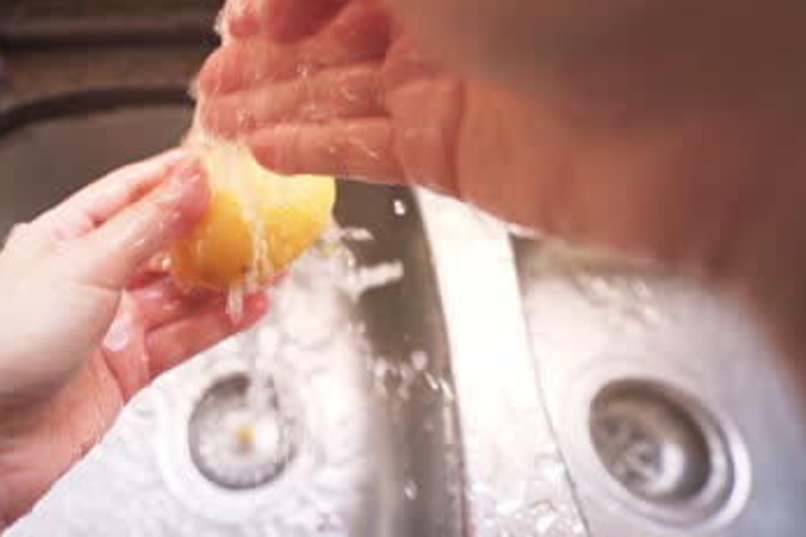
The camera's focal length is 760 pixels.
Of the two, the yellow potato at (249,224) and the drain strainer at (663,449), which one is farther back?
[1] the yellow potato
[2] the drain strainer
2
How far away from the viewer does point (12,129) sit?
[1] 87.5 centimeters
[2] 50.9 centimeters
2
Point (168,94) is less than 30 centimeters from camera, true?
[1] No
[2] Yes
1
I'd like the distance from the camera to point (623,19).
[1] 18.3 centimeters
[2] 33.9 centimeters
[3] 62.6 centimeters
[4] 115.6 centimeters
1
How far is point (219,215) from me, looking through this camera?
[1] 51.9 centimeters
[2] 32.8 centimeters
2
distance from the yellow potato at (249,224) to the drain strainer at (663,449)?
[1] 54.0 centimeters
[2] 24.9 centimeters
2
